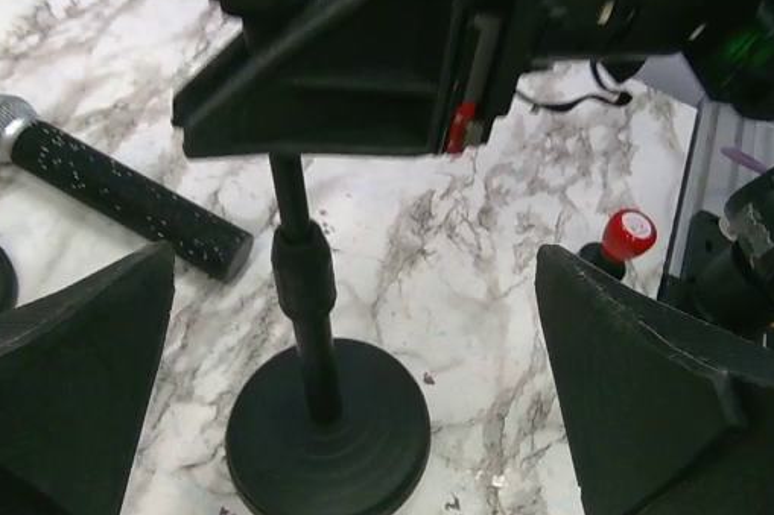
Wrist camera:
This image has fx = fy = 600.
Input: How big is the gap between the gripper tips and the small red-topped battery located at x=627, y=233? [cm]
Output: Approximately 34.2 cm
